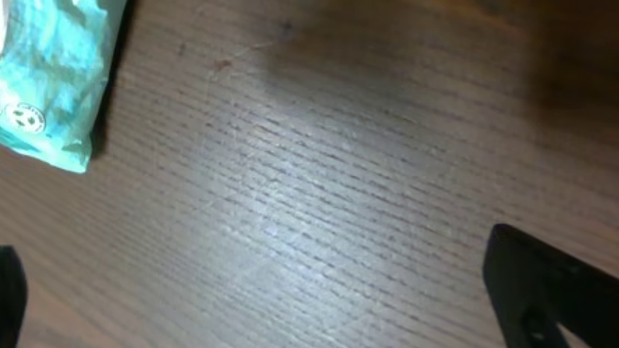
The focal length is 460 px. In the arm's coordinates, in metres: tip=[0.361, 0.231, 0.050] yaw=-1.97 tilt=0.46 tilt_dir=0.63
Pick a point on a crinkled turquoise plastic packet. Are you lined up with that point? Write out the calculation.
Crinkled turquoise plastic packet: pixel (10, 66)
Where the gripper would land: (315, 186)
Gap right in the picture ≈ -0.089 m
Gap up in the picture ≈ 0.039 m
Picture right, in the arm's axes = (cos(yaw), sin(yaw)) = (cos(-1.97), sin(-1.97)) = (-0.389, -0.921)
Picture up, in the arm's axes = (-sin(yaw), cos(yaw)) = (0.921, -0.389)
Move = gap right · picture right + gap up · picture up = -0.089 · (-0.389, -0.921) + 0.039 · (0.921, -0.389) = (0.071, 0.067) m
New position = tip + move = (0.361, 0.231) + (0.071, 0.067) = (0.432, 0.298) m
Distance to move = √(0.071² + 0.067²) = 0.098 m
Lined up (within 0.02 m)? 0.098 ≥ 0.02, so no
